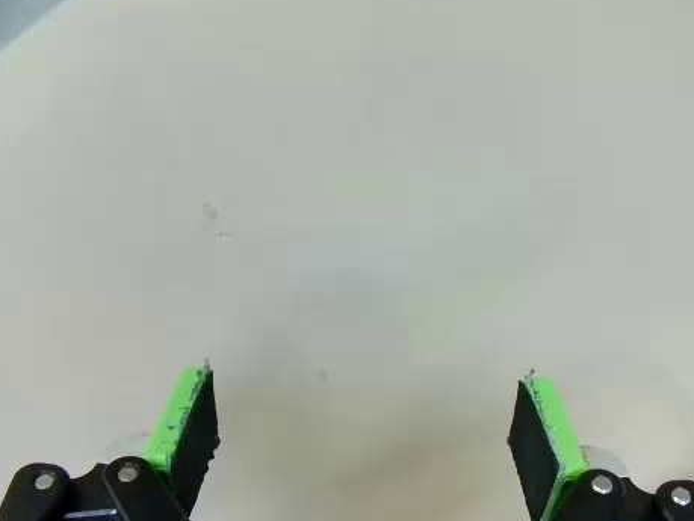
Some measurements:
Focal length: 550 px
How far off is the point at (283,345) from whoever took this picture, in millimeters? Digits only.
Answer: 242
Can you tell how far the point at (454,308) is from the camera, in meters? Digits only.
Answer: 0.235
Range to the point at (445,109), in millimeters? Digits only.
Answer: 242
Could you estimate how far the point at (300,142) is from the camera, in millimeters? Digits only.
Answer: 249
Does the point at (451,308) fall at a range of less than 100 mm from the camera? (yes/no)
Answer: No.
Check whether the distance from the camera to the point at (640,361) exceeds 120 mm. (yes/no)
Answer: Yes.
